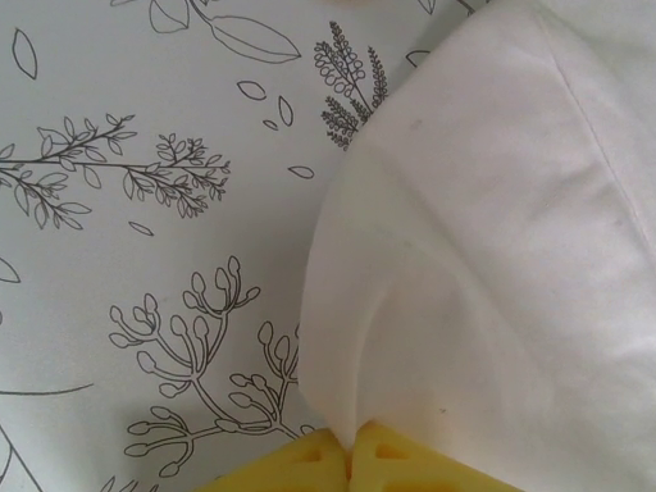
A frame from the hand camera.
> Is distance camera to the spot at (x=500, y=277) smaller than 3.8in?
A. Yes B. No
B.
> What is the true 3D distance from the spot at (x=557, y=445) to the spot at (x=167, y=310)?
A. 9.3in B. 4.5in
B.
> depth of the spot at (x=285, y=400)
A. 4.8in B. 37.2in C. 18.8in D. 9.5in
A.
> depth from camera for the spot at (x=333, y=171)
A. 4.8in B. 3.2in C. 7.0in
A.
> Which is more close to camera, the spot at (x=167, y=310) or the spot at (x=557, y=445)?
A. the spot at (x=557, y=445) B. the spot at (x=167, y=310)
B.
